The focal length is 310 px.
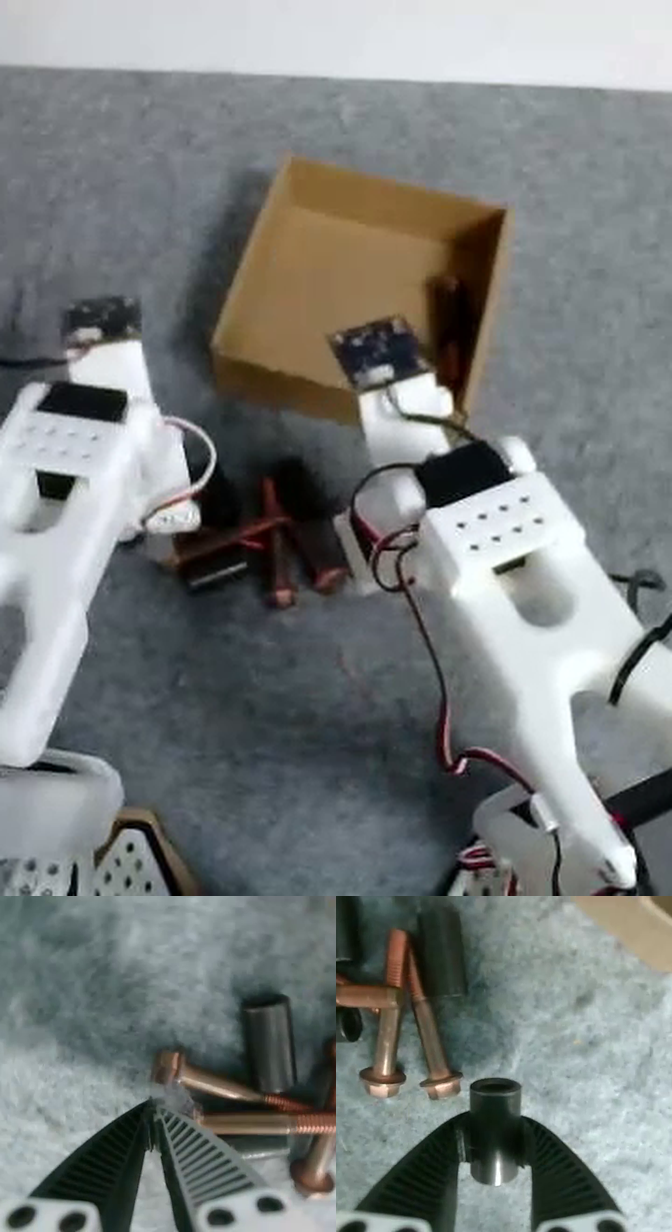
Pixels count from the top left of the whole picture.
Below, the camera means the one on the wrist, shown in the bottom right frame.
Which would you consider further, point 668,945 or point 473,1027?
point 473,1027

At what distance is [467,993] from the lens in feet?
0.493

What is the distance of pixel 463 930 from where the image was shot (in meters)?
0.145

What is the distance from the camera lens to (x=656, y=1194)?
16.8cm

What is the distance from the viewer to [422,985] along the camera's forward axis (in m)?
0.142

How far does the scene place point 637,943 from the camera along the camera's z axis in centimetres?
12.7

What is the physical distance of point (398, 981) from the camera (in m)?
0.140

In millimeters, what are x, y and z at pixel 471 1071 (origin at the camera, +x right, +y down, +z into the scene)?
(-16, 4, 159)

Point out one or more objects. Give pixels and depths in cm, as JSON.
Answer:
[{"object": "box", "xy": [636, 934], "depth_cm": 11.9}, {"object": "black sleeve", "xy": [494, 1106], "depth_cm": 10.9}]

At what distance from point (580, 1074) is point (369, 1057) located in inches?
4.16

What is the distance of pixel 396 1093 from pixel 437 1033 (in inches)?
1.41

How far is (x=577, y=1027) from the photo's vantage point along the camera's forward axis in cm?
15.0

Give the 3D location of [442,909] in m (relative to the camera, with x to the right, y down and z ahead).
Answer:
(-0.025, -0.063, 0.130)

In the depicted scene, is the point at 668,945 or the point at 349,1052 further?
the point at 349,1052

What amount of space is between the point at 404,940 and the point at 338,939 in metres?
0.028

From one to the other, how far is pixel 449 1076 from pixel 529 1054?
4.0cm

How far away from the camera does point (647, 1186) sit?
0.167 meters
